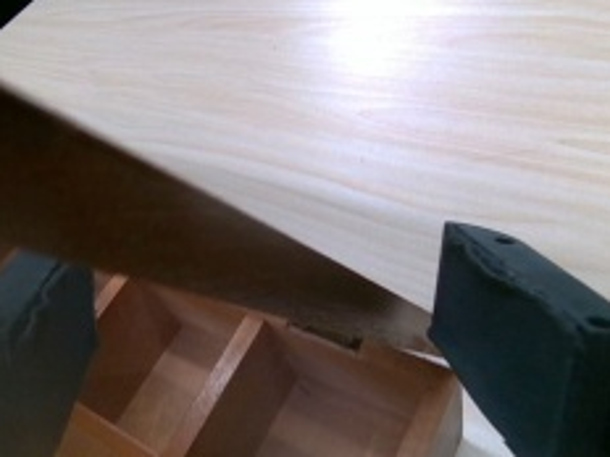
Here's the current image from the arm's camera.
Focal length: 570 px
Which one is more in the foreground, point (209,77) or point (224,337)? Point (224,337).
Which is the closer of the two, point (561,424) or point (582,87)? Point (561,424).
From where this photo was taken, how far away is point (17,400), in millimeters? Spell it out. Sixty-two millimetres.
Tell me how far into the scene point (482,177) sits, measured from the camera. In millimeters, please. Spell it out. Two hundred eighty-two millimetres.
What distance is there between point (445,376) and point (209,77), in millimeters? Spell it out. Two hundred eighty millimetres.
